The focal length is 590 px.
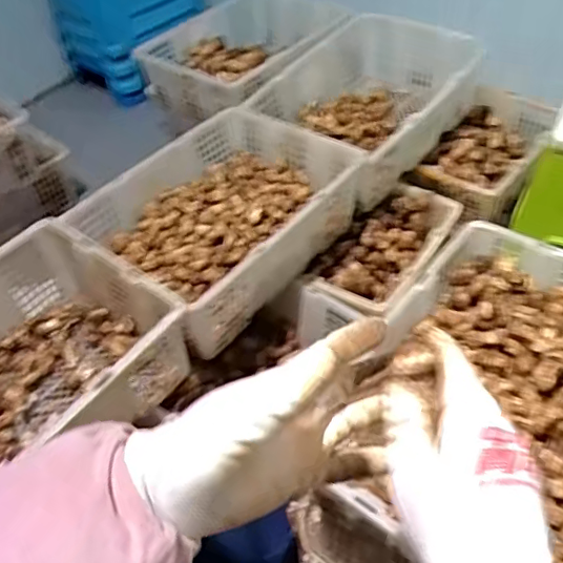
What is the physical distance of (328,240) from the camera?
113.2cm

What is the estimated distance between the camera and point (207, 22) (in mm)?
1582

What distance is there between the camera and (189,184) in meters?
1.130

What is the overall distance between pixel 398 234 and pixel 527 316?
405mm

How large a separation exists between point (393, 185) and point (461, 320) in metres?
0.518

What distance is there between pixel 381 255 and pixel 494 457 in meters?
0.889

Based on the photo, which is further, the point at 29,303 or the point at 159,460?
the point at 29,303

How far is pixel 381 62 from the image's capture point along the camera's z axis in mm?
1466

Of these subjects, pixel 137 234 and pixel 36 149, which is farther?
pixel 36 149

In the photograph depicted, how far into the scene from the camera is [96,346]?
0.949m

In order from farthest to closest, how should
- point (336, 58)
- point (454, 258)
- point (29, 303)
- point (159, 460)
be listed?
point (336, 58) → point (29, 303) → point (454, 258) → point (159, 460)

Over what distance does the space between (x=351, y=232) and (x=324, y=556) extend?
23.96 inches

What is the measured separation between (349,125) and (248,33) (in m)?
0.519

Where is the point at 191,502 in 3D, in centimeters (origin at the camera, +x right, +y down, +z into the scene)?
(-4.7, 11.5, 30.5)

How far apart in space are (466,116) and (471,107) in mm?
27

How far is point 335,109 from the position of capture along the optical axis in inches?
53.28

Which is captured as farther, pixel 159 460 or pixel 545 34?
pixel 545 34

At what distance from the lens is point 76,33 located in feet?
5.253

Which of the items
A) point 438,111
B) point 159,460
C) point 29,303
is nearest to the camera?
point 159,460

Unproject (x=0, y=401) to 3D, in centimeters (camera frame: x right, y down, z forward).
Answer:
(-43.1, 18.5, 89.8)

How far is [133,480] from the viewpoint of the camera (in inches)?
12.23

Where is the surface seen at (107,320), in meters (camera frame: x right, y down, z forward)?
(-0.303, 0.069, 1.021)

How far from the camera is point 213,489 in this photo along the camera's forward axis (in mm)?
307
